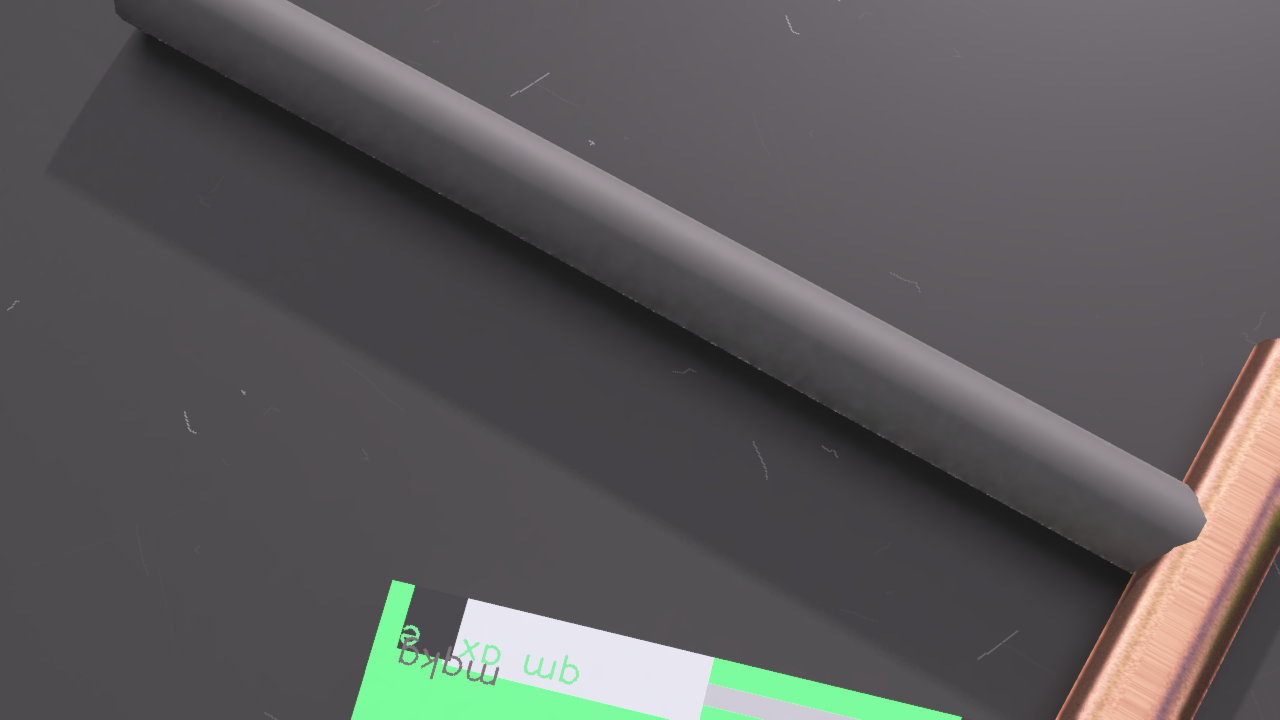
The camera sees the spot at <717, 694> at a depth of 50.9 cm.
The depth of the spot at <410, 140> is 55.6 cm.
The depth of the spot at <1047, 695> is 52.6 cm.
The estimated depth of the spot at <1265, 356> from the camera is 53.6 cm.
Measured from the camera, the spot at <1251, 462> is 52.0 cm away.
